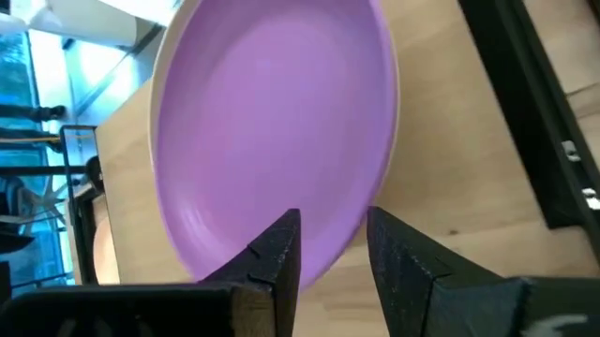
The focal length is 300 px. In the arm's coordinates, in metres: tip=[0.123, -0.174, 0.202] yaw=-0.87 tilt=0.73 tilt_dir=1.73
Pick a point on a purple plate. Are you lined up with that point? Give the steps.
Purple plate: at (272, 141)
Where the gripper would land if lowered vertically: (401, 203)
Offset right in the picture: about -0.065 m
Offset up in the picture: about 0.034 m
Picture right, in the arm's axes = (cos(yaw), sin(yaw)) = (cos(-0.87), sin(-0.87)) = (0.645, -0.764)
Picture up, in the arm's axes = (-sin(yaw), cos(yaw)) = (0.764, 0.645)
Move = offset right * picture right + offset up * picture up = -0.065 * (0.645, -0.764) + 0.034 * (0.764, 0.645) = (-0.016, 0.072) m
Target = tip + move = (0.123, -0.174) + (-0.016, 0.072) = (0.107, -0.102) m
Length of the move = sqrt((-0.016)^2 + 0.072^2) = 0.074 m
Lined up (within 0.02 m)? 0.074 >= 0.02, so no
